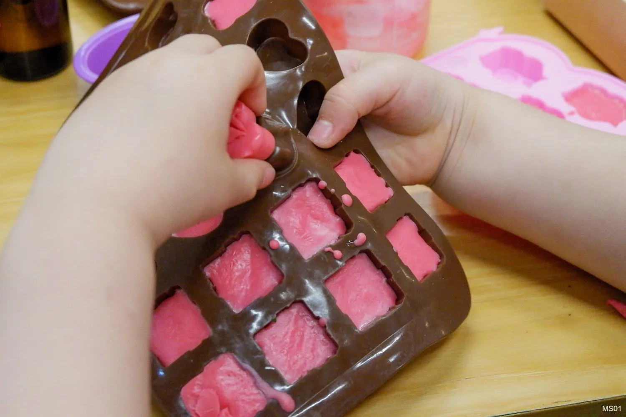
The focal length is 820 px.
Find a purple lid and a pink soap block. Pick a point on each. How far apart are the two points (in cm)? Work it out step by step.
Purple lid: at (101, 48), depth ≈ 39.1 cm
Pink soap block: at (295, 342), depth ≈ 26.7 cm
Difference in the image plane ≈ 15.3 cm
Depth difference = 39.1 − 26.7 = 12.4 cm
Straight-line distance = √(difference in the image plane² + depth difference²) = √(15.3² + 12.4²) = 19.7 cm
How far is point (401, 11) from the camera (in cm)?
38.1
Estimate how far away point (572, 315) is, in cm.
30.0
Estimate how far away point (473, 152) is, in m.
0.330
